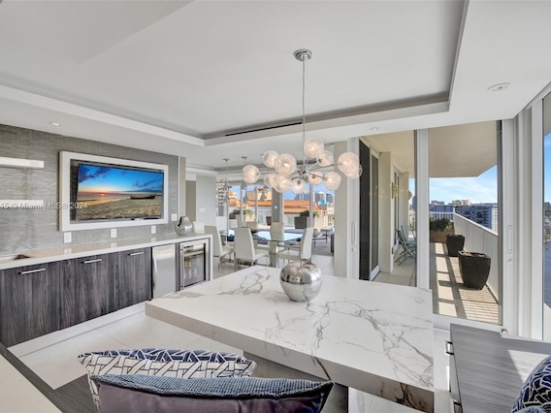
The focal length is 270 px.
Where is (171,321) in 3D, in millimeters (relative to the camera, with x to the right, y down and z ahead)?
(-579, 636, 1485)

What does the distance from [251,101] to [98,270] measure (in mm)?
2446

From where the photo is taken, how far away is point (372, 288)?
1.89 meters

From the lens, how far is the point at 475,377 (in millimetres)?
1355

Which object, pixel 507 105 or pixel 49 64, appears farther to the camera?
pixel 507 105

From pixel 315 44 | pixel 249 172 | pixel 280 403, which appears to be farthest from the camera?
pixel 249 172

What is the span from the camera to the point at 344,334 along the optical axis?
122 centimetres

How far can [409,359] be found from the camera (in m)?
1.05

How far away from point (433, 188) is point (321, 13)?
8.39ft

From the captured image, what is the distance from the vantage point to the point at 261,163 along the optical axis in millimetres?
6420

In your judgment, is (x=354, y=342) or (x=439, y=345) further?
(x=439, y=345)

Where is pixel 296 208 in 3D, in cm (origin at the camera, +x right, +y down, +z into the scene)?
(66, 7, 853)

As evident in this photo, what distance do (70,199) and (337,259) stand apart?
136 inches

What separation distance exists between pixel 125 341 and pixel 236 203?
23.8 ft

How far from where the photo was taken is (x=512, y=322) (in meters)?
2.82

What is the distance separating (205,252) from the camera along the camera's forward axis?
4335mm

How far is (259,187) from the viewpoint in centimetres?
922

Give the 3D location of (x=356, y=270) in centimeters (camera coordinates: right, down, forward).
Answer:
(110, 87, 367)

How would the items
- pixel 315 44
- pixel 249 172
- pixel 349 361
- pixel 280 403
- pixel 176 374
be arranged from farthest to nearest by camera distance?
1. pixel 249 172
2. pixel 315 44
3. pixel 349 361
4. pixel 176 374
5. pixel 280 403

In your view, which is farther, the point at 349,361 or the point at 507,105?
the point at 507,105

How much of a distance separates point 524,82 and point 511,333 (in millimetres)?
2482

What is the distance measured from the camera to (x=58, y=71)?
198 centimetres

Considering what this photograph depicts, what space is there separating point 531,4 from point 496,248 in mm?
2629
